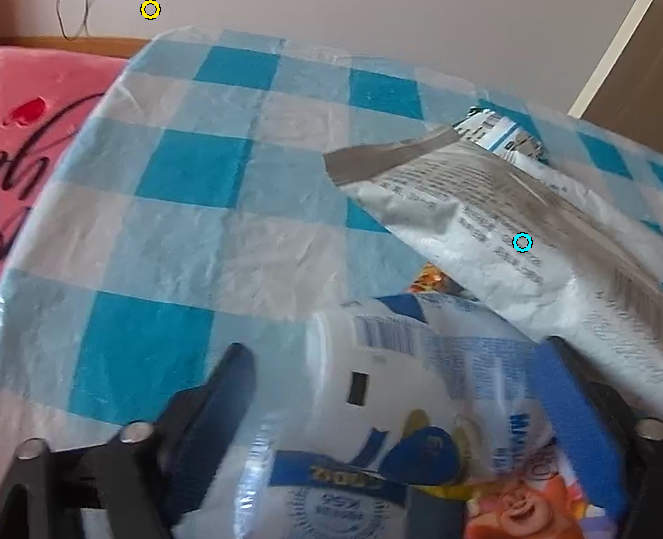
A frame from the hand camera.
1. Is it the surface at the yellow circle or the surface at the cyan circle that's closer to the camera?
the surface at the cyan circle
